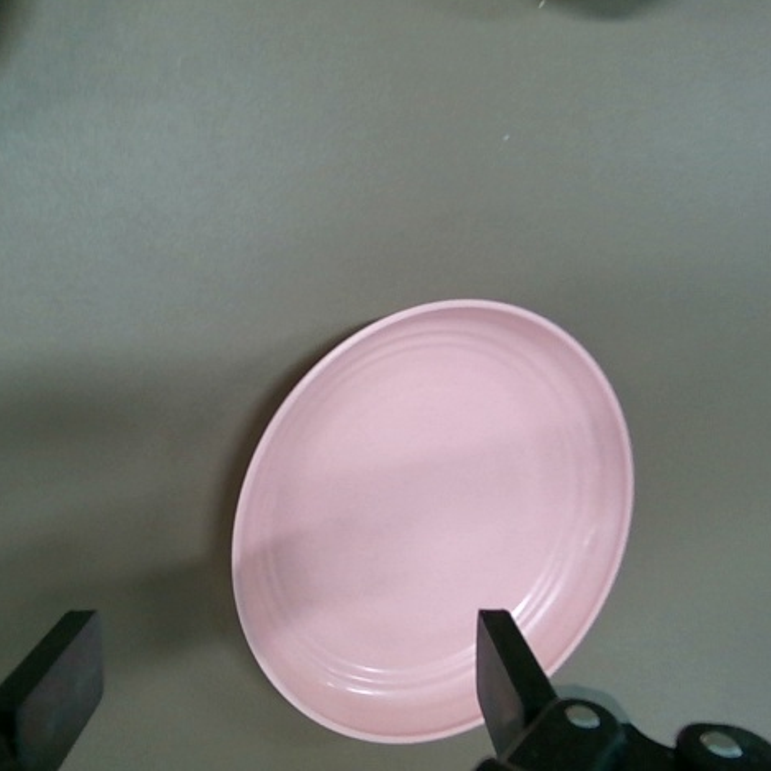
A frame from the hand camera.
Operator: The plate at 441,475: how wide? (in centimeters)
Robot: 19.7 cm, roughly.
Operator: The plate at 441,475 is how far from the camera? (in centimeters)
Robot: Around 29.5 cm.
